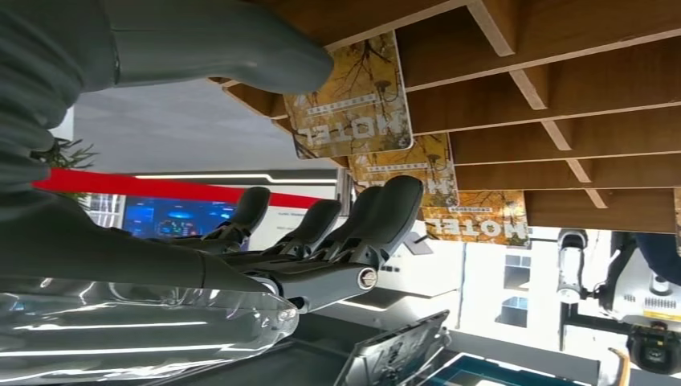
What's the spatial distance between pixel column 381, row 23 and pixel column 469, row 227, in centimetres? No need to be exact. Say it as you would aloud.
Answer: Eighteen centimetres
Which is farther out, pixel column 381, row 23 or pixel column 469, row 227?
Answer: Pixel column 469, row 227
